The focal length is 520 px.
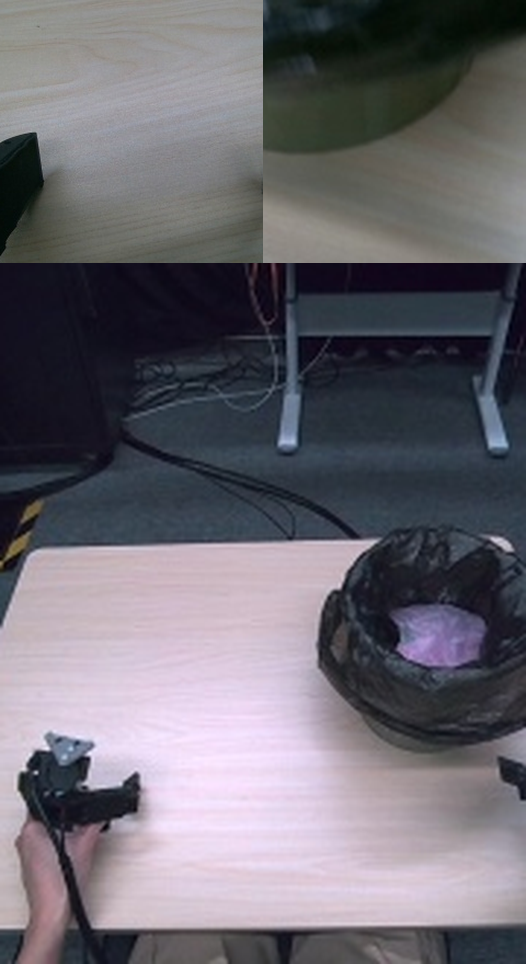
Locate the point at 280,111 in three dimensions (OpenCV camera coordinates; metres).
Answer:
(-0.043, -0.008, 0.193)

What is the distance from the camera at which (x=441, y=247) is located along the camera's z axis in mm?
198

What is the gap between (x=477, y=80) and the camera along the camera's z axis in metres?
0.239

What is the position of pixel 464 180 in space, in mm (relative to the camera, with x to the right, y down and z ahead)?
(28, 20, 213)

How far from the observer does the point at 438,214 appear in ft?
0.675

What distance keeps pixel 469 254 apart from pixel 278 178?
0.275 ft

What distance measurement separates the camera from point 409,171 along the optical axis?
0.216 m

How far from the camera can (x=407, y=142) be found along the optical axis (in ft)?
0.732

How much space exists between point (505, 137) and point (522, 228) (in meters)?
0.040

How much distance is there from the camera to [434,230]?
0.663ft

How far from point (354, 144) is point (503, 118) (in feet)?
0.209

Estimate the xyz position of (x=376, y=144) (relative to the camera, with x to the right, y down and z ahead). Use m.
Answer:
(-0.008, 0.006, 0.223)

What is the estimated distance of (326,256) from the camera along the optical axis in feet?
0.645

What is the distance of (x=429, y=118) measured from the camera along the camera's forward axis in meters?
0.229

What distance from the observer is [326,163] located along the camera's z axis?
218mm
